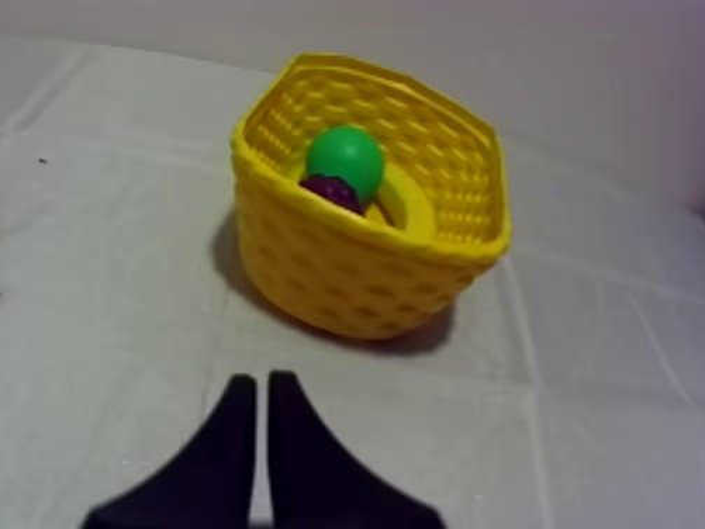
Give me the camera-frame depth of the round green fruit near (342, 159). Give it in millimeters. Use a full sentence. The distance between the lens and the round green fruit near (342, 159) is 406 mm.
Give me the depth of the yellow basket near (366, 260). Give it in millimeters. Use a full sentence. The distance between the lens and the yellow basket near (366, 260) is 292 mm.
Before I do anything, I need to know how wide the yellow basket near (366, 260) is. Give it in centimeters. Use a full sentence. The real-world width of the yellow basket near (366, 260) is close to 16.3 cm.
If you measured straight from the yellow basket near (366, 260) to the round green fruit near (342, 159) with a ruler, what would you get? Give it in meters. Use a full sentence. The straight-line distance between the yellow basket near (366, 260) and the round green fruit near (342, 159) is 0.138 m.
